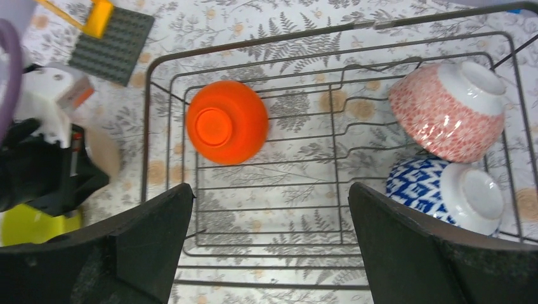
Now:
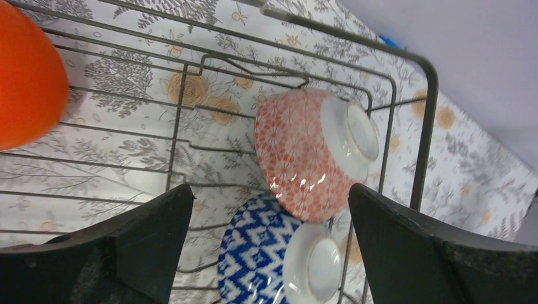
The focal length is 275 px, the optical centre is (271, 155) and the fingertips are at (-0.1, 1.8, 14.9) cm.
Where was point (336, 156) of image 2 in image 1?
[461, 99]
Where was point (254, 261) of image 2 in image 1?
[414, 192]
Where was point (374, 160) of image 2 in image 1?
[502, 94]
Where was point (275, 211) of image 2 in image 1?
[423, 159]
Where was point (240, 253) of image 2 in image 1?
[402, 191]
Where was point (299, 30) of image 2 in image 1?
[406, 34]
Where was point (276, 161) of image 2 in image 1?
[412, 117]
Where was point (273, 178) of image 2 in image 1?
[413, 130]
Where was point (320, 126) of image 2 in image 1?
[440, 82]
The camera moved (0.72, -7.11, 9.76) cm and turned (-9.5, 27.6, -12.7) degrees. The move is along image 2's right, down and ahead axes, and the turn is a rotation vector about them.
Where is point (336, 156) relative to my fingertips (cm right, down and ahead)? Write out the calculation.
Same point in image 1: (461, 99)
Lens distortion: small
With the camera's turn undone = (461, 99) rotated by (9.5, -27.6, 12.7) degrees = (319, 88)
Shift in y = 88 - 156 = -68 px
Pixels from centre = 88 - 155 = -67 px
Depth = (focal length · move down - pixels from centre · move ahead) / shift = (275 · (-7.11) - (-67) · 9.76) / (-68) = (-1955.25 - (-653.92)) / (-68) = -1301.33 / (-68) = 19.1 cm
Right of the camera = (x - centre x) · depth / focal length = (336 - 271) · 19.1 / 275 = 4.5 cm
Down from the camera = (y - centre y) · depth / focal length = (156 - 155) · 19.1 / 275 = 0.1 cm
From the fingertips = (right, down, depth) - fingertips = (4.5, 0.1, 19.1) - (-0.1, 1.8, 14.9) = (4.6, -1.7, 4.2) cm
Between the fingers? no
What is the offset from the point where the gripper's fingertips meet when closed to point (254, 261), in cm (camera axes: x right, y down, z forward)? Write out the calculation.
Same point in image 1: (414, 192)
Lens distortion: small
With the camera's turn undone = (414, 192) rotated by (9.5, -27.6, 12.7) degrees = (265, 157)
Shift in y = 157 - 261 = -104 px
Pixels from centre = 157 - 155 = 2 px
Depth = (focal length · move down - pixels from centre · move ahead) / shift = (275 · (-7.11) - 2 · 9.76) / (-104) = (-1955.25 - 19.52) / (-104) = -1974.77 / (-104) = 19.0 cm
Right of the camera = (x - centre x) · depth / focal length = (254 - 271) · 19.0 / 275 = -1.2 cm
Down from the camera = (y - centre y) · depth / focal length = (261 - 155) · 19.0 / 275 = 7.3 cm
From the fingertips = (right, down, depth) - fingertips = (-1.2, 7.3, 19.0) - (-0.1, 1.8, 14.9) = (-1.1, 5.5, 4.1) cm
Between the fingers? no
